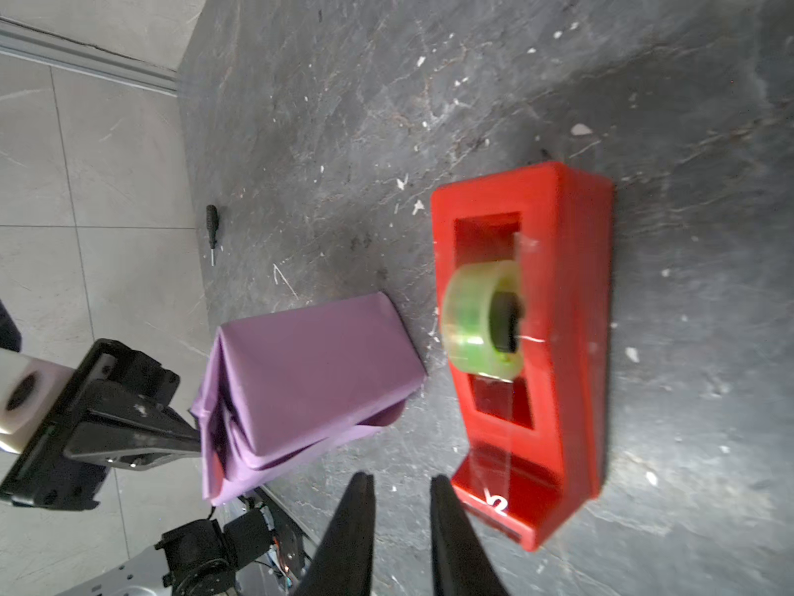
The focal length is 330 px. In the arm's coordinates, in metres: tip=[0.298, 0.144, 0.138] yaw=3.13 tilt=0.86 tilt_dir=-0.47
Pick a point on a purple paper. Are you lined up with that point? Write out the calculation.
Purple paper: at (312, 375)
Going straight down, the gripper lands at: (524, 402)
Offset right in the picture ≈ -0.117 m
Offset up in the picture ≈ -0.007 m (measured in the arm's xy plane; from this camera angle, the point appears above the landing spot)
Picture right, in the arm's axes = (cos(yaw), sin(yaw)) = (cos(3.13), sin(3.13)) = (-1.000, 0.012)
Picture up, in the arm's axes = (-sin(yaw), cos(yaw)) = (-0.012, -1.000)
Move = offset right * picture right + offset up * picture up = -0.117 * (-1.000, 0.012) + (-0.007) * (-0.012, -1.000) = (0.117, 0.006) m
Target = tip + move = (0.298, 0.144) + (0.117, 0.006) = (0.415, 0.150) m
Distance to move = sqrt(0.117^2 + 0.006^2) = 0.117 m
Lined up (within 0.02 m)? 0.117 >= 0.02, so no
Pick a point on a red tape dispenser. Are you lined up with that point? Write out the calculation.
Red tape dispenser: at (521, 224)
Going straight down, the gripper lands at: (524, 402)
Offset right in the picture ≈ 0.004 m
Offset up in the picture ≈ 0.072 m
Picture right, in the arm's axes = (cos(yaw), sin(yaw)) = (cos(3.13), sin(3.13)) = (-1.000, 0.012)
Picture up, in the arm's axes = (-sin(yaw), cos(yaw)) = (-0.012, -1.000)
Move = offset right * picture right + offset up * picture up = 0.004 * (-1.000, 0.012) + 0.072 * (-0.012, -1.000) = (-0.005, -0.072) m
Target = tip + move = (0.298, 0.144) + (-0.005, -0.072) = (0.293, 0.072) m
Distance to move = sqrt((-0.005)^2 + (-0.072)^2) = 0.072 m
Lined up (within 0.02 m)? 0.072 >= 0.02, so no
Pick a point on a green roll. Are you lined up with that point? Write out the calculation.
Green roll: at (481, 299)
Going straight down, the gripper lands at: (524, 402)
Offset right in the picture ≈ -0.007 m
Offset up in the picture ≈ 0.046 m
Picture right, in the arm's axes = (cos(yaw), sin(yaw)) = (cos(3.13), sin(3.13)) = (-1.000, 0.012)
Picture up, in the arm's axes = (-sin(yaw), cos(yaw)) = (-0.012, -1.000)
Move = offset right * picture right + offset up * picture up = -0.007 * (-1.000, 0.012) + 0.046 * (-0.012, -1.000) = (0.006, -0.046) m
Target = tip + move = (0.298, 0.144) + (0.006, -0.046) = (0.304, 0.098) m
Distance to move = sqrt(0.006^2 + (-0.046)^2) = 0.046 m
Lined up (within 0.02 m)? 0.046 >= 0.02, so no
